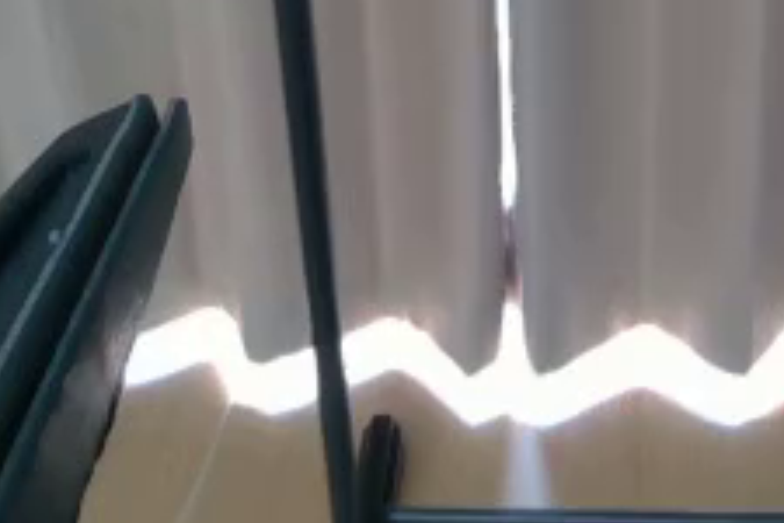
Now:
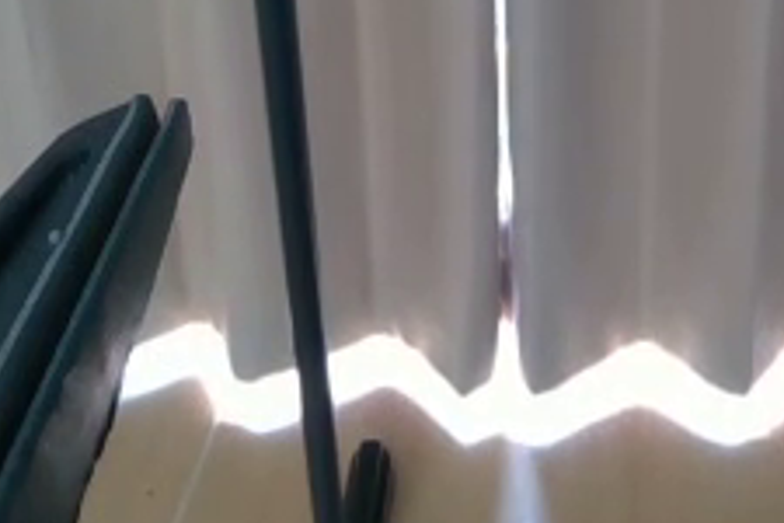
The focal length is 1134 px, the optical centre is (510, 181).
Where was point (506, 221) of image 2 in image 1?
[510, 209]
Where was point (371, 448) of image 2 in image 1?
[382, 422]
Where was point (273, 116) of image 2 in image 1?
[289, 97]
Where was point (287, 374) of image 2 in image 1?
[301, 354]
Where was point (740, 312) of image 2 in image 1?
[739, 295]
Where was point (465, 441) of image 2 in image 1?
[471, 421]
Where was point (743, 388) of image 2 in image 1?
[744, 369]
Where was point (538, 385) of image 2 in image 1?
[543, 365]
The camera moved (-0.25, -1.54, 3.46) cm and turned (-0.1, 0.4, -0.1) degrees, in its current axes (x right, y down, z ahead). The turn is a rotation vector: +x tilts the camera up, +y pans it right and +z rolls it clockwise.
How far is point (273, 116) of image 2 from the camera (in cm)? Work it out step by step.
Match in image 1: (289, 97)
Lens distortion: small
With the camera's turn undone = (289, 97) rotated by (0.1, -0.4, 0.1) degrees = (281, 94)
Disparity in y = 94 - 116 = -22 px
Pixels from centre = 94 - 181 = -87 px
Depth = (focal length × move down - pixels from centre × move ahead) / disparity = (1134 × (-1.54) - (-87) × 3.46) / (-22) = (-1746.36 - (-301.02)) / (-22) = -1445.34 / (-22) = 65.7 cm
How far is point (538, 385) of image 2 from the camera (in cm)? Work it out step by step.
Match in image 1: (543, 365)
Lens distortion: small
With the camera's turn undone = (543, 365) rotated by (0.1, -0.4, 0.1) degrees = (535, 363)
Disparity in y = 363 - 385 = -22 px
Pixels from centre = 363 - 181 = 182 px
Depth = (focal length × move down - pixels from centre × move ahead) / disparity = (1134 × (-1.54) - 182 × 3.46) / (-22) = (-1746.36 - 629.72) / (-22) = -2376.08 / (-22) = 108.0 cm
